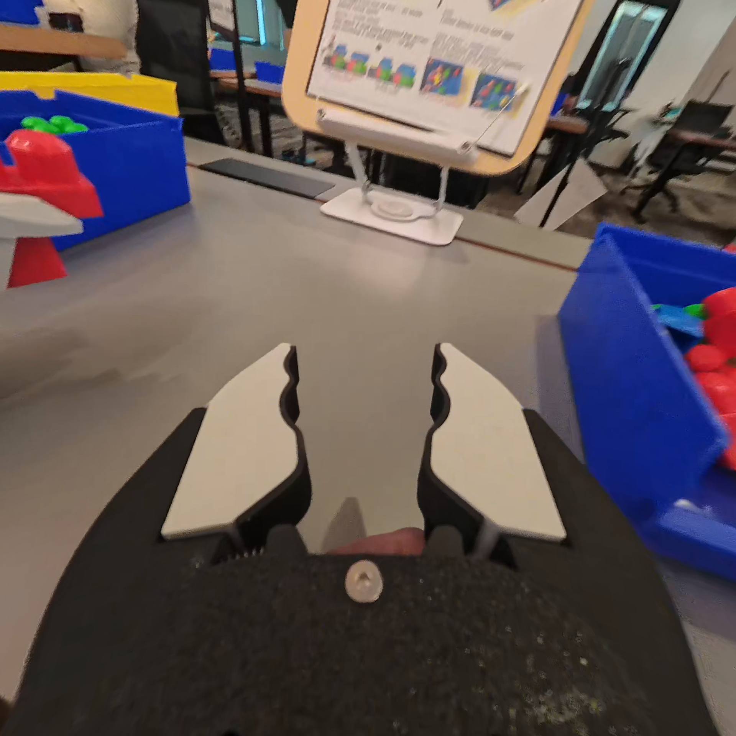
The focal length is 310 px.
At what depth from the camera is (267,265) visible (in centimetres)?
37.6

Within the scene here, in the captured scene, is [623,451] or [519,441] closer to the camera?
[519,441]

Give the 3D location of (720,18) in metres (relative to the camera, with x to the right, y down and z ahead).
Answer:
(4.485, -4.442, 3.925)

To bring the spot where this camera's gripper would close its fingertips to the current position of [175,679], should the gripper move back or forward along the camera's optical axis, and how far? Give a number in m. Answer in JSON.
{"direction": "back", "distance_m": 0.104}

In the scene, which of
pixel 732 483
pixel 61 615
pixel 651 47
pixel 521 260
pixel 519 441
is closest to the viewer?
pixel 61 615

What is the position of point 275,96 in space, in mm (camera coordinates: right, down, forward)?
(-622, -1817, 2065)

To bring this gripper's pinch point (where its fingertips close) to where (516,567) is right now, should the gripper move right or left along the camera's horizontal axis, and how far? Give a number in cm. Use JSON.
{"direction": "right", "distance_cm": 2.7}

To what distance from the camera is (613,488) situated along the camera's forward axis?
0.189m

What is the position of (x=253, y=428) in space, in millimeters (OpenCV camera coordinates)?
(-31, 16, 83)

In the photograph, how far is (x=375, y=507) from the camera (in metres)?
0.189

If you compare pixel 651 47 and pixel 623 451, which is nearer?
pixel 623 451

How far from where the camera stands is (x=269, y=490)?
6.7 centimetres

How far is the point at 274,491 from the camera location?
0.219 feet

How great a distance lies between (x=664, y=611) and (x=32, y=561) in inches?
9.47

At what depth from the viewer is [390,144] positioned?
0.397 m

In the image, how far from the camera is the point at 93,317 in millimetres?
275

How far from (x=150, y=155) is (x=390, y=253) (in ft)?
1.072

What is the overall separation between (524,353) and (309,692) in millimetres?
328

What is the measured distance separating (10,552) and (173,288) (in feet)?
0.793

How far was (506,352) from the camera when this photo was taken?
312mm

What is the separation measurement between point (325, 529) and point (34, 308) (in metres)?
0.322

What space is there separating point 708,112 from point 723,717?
226.17 inches

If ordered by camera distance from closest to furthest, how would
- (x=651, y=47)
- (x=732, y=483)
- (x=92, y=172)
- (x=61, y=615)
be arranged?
(x=61, y=615), (x=732, y=483), (x=92, y=172), (x=651, y=47)

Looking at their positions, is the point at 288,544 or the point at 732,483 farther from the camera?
the point at 732,483

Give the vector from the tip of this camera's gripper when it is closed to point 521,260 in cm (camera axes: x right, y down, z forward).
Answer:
(24.0, -15.9, 33.7)

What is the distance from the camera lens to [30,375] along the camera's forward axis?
225mm

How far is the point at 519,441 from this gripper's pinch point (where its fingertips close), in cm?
8.0
